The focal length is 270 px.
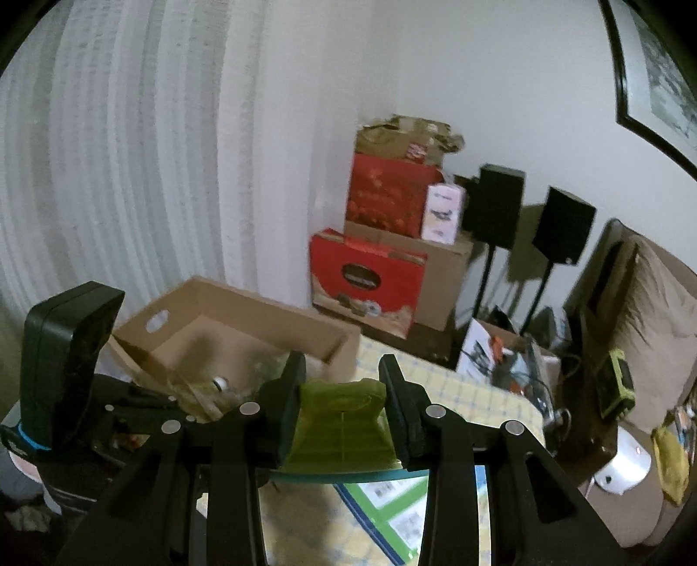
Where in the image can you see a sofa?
(654, 327)

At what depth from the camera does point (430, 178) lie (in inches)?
25.72

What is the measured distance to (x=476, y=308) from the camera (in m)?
0.89

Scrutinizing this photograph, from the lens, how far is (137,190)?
0.38 meters

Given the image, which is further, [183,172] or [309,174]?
[309,174]

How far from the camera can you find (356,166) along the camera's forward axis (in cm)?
71.5

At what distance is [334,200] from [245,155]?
1.225 ft

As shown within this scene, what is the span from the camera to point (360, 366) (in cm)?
43.2

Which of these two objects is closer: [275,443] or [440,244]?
[275,443]

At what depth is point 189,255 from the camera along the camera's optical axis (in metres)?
0.49

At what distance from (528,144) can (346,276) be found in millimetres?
820

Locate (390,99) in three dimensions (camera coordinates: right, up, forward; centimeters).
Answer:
(17.8, 68.9, 78.8)

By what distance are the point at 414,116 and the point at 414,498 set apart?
1.10m

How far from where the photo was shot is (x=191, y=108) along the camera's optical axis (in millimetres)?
335

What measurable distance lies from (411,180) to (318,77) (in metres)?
0.36

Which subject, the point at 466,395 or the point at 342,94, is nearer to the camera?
the point at 466,395

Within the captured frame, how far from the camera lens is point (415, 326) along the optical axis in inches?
31.85

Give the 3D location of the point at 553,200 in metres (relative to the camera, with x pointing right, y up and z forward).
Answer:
(0.676, 0.283, 0.625)
